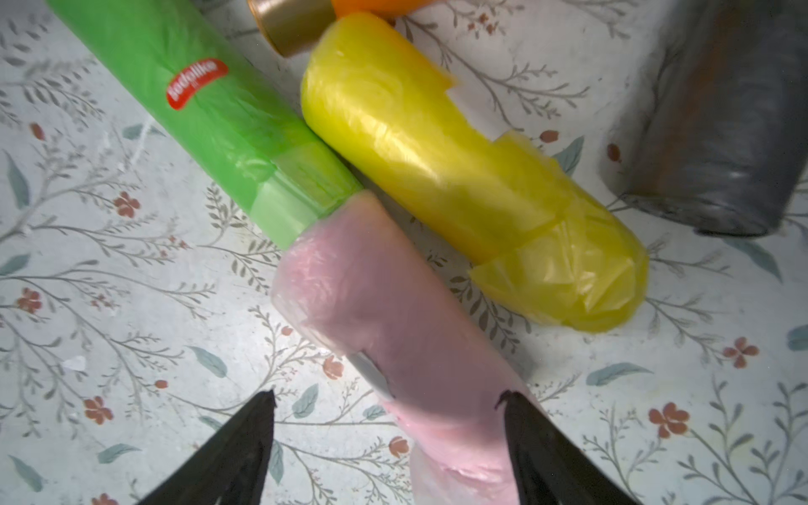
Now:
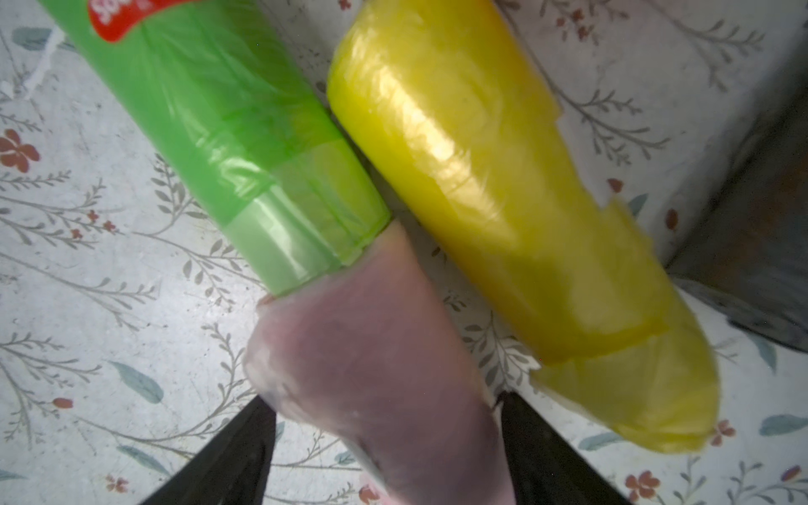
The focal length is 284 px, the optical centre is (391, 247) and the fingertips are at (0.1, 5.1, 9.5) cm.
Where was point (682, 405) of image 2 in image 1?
[606, 284]
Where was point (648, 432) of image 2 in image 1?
[586, 315]
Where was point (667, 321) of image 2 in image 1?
[566, 214]
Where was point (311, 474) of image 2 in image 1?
[346, 430]
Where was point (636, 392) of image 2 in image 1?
[557, 276]
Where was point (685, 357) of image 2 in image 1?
[596, 242]
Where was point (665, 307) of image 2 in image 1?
[565, 204]
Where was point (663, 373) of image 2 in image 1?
[575, 257]
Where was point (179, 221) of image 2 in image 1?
[225, 232]
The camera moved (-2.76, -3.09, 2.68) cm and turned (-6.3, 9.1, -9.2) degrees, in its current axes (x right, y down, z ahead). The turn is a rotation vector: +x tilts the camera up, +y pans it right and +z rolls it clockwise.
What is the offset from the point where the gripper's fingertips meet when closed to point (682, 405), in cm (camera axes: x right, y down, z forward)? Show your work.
In image 1: (606, 284)
Lens distortion: small
Corrected for the turn = (606, 284) rotated by (6.3, -9.1, 9.2) degrees = (535, 277)
Disparity in x = 535 - 682 = -147 px
Pixels from centre = 535 - 391 = 144 px
Depth = (focal length · move right - pixels from centre · move ahead) / disparity = (284 · (-2.76) - 144 · 2.68) / (-147) = (-783.84 - 385.92) / (-147) = -1169.76 / (-147) = 8.0 cm
Right of the camera ≈ 8.2 cm
Down from the camera ≈ 4.1 cm
From the fingertips = (right, down, depth) - fingertips = (8.2, 4.1, 8.0) - (0.1, 5.1, 9.5) = (8.1, -1.0, -1.5) cm
If I closed now, would that point be between the fingertips? no
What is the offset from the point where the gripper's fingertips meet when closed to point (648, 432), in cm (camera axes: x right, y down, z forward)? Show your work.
In image 1: (586, 315)
Lens distortion: small
Corrected for the turn = (586, 315) rotated by (6.3, -9.1, 9.2) degrees = (513, 302)
Disparity in x = 513 - 648 = -135 px
Pixels from centre = 513 - 391 = 122 px
Depth = (focal length · move right - pixels from centre · move ahead) / disparity = (284 · (-2.76) - 122 · 2.68) / (-135) = (-783.84 - 326.96) / (-135) = -1110.8 / (-135) = 8.2 cm
Right of the camera ≈ 7.5 cm
Down from the camera ≈ 5.0 cm
From the fingertips = (right, down, depth) - fingertips = (7.5, 5.0, 8.2) - (0.1, 5.1, 9.5) = (7.4, -0.1, -1.3) cm
If I closed now, would that point be between the fingertips? no
